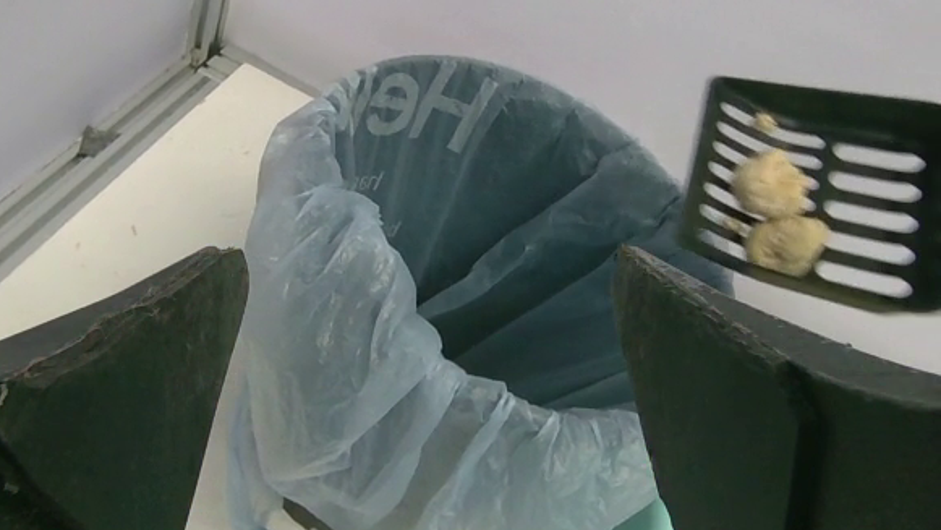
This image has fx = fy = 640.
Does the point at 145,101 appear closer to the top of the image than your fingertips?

Yes.

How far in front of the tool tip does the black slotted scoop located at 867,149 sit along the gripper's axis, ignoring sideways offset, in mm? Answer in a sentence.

Along the gripper's pointing direction, the black slotted scoop located at 867,149 lies ahead of the fingertips by 123 mm.

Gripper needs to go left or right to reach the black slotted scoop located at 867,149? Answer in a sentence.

The side of the gripper that the black slotted scoop located at 867,149 is on is the right.

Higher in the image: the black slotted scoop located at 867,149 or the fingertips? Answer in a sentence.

In the image, the black slotted scoop located at 867,149 appears higher than the fingertips.

